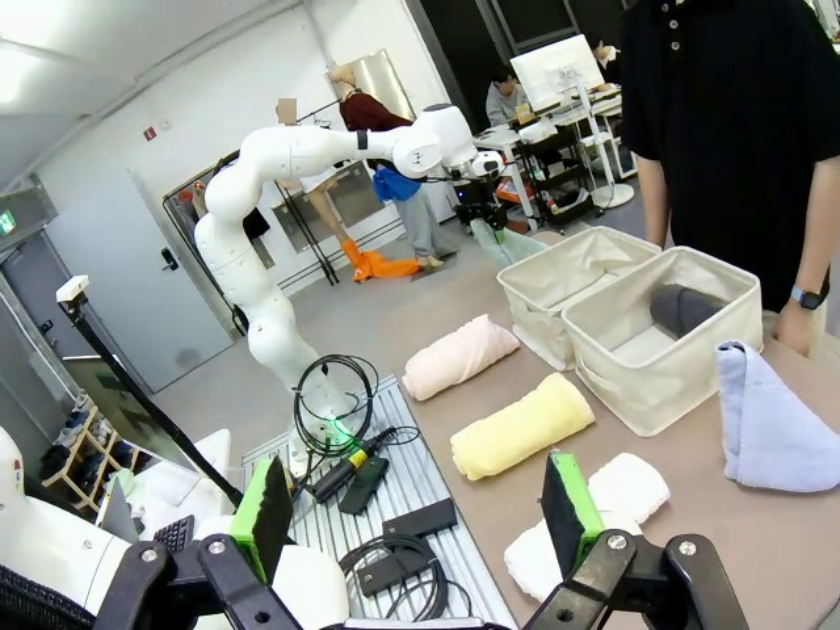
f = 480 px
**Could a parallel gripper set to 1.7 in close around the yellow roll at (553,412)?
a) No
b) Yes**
a)

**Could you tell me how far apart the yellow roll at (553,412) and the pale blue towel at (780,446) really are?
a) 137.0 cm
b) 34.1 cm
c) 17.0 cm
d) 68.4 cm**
b)

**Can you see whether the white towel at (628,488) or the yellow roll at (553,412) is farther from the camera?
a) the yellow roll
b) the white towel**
a)

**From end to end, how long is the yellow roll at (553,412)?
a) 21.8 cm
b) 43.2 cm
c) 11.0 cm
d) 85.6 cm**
a)

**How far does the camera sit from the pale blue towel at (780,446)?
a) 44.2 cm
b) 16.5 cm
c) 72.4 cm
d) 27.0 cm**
a)

